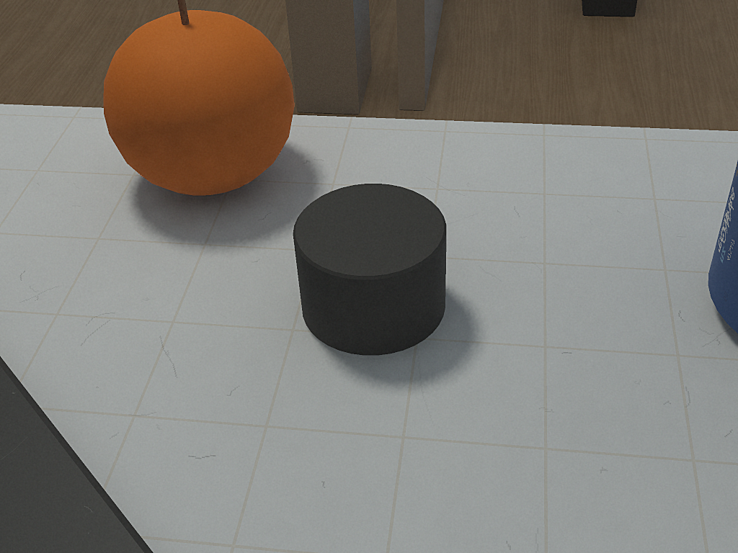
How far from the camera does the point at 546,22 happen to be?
2109 mm

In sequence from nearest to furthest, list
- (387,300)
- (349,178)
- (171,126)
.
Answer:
(387,300), (171,126), (349,178)

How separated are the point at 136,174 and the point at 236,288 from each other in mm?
80

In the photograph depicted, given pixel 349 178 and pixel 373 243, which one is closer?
pixel 373 243

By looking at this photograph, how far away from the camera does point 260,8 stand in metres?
2.222

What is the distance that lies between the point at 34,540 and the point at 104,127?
0.205 metres

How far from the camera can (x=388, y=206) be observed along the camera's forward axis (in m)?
0.287

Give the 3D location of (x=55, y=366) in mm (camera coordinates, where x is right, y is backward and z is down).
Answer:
(-95, -286, 27)

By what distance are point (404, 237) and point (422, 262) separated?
0.040 feet

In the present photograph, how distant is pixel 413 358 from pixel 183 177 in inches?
4.06

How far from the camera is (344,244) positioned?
274mm

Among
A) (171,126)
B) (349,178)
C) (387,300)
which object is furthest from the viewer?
(349,178)

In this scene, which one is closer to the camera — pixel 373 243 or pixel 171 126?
pixel 373 243

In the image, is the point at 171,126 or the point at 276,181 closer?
the point at 171,126

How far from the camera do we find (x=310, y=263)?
0.884 feet

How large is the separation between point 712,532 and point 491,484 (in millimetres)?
55

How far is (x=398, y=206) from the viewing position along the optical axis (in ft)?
0.941

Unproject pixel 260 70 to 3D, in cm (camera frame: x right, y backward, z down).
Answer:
(-3.6, -31.7, -6.9)

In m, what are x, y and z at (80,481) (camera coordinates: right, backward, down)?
(-0.073, -0.239, 0.052)

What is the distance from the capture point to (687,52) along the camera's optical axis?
198.3cm

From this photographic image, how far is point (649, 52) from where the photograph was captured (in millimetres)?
1988

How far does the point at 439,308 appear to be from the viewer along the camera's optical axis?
0.288 metres
